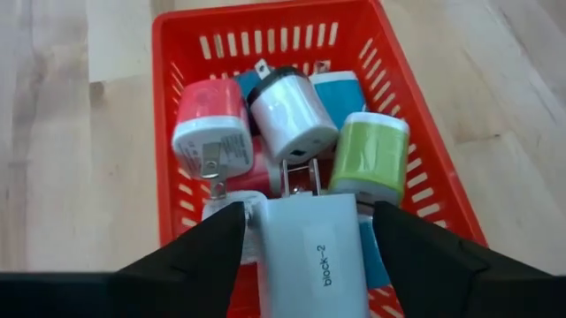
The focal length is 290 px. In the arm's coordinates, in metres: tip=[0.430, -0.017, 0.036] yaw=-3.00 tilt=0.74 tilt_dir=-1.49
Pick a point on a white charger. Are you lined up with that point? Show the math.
White charger: at (311, 247)
Spot straight below the gripper: (312, 211)
Offset right in the image ≈ -0.002 m
Offset up in the image ≈ -0.015 m
Image right, in the arm's axes = (cos(yaw), sin(yaw)) = (cos(-3.00), sin(-3.00)) = (-0.990, -0.141)
Image up, in the arm's axes = (-sin(yaw), cos(yaw)) = (0.141, -0.990)
Move = offset right * image right + offset up * image up = -0.002 * (-0.990, -0.141) + (-0.015) * (0.141, -0.990) = (0.000, 0.015) m
Target = tip + move = (0.430, -0.017) + (0.000, 0.015) = (0.430, -0.002) m
Length of the move = sqrt(0.000^2 + 0.015^2) = 0.015 m
Lined up (within 0.02 m)? 0.015 < 0.02, so yes
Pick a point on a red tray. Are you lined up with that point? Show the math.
Red tray: at (165, 116)
Spot straight below the gripper: (312, 211)
Offset right in the image ≈ -0.057 m
Offset up in the image ≈ 0.033 m
Image right, in the arm's axes = (cos(yaw), sin(yaw)) = (cos(-3.00), sin(-3.00)) = (-0.990, -0.141)
Image up, in the arm's axes = (-sin(yaw), cos(yaw)) = (0.141, -0.990)
Move = offset right * image right + offset up * image up = -0.057 * (-0.990, -0.141) + 0.033 * (0.141, -0.990) = (0.061, -0.025) m
Target = tip + move = (0.430, -0.017) + (0.061, -0.025) = (0.491, -0.042) m
Length of the move = sqrt(0.061^2 + (-0.025)^2) = 0.066 m
Lined up (within 0.02 m)? 0.066 >= 0.02, so no
